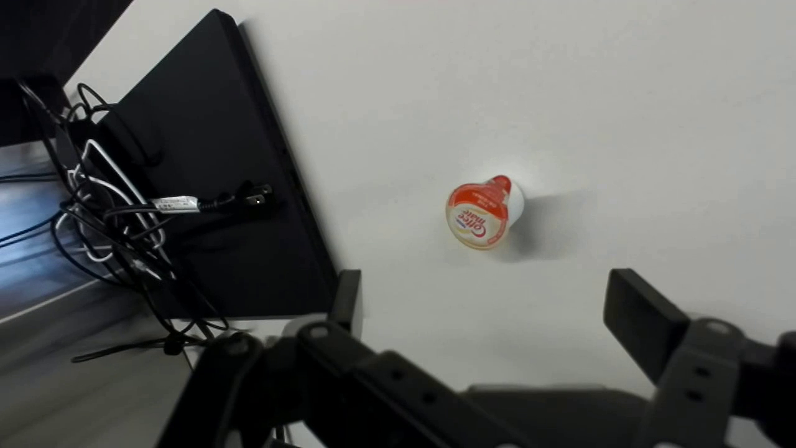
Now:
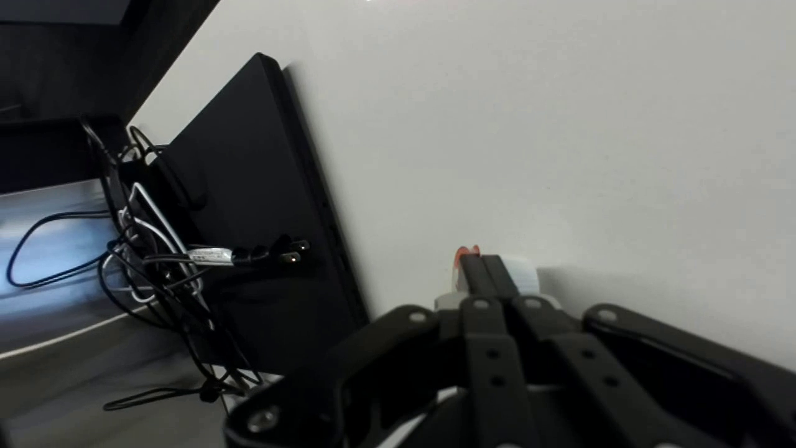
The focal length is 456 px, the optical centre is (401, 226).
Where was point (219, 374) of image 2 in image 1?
[180, 328]
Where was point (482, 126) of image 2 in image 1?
[423, 73]
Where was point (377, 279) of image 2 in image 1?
[335, 217]
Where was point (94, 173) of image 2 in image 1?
[35, 136]
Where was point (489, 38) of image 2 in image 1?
out of view
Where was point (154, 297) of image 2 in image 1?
[111, 256]
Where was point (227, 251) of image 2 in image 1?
[193, 199]
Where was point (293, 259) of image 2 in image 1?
[258, 201]
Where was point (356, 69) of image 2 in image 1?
[309, 24]
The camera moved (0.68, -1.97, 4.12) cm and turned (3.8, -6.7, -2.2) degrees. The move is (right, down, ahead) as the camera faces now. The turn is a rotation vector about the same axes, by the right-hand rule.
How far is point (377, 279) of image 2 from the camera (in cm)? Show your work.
In image 1: (335, 217)
Lens distortion: small
With the camera's turn undone = (335, 217) rotated by (-3.8, 6.7, 2.2) degrees = (389, 246)
Disparity in y = 246 - 279 = -33 px
Pixels from centre = 246 - 226 = 20 px
Depth = (focal length * move down - pixels from centre * move ahead) / disparity = (456 * (-1.97) - 20 * 4.12) / (-33) = (-898.32 - 82.4) / (-33) = -980.72 / (-33) = 29.7 cm
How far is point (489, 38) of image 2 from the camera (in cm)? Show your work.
In image 1: out of view, so can't triangulate
Depth by eye: about 19.8 cm
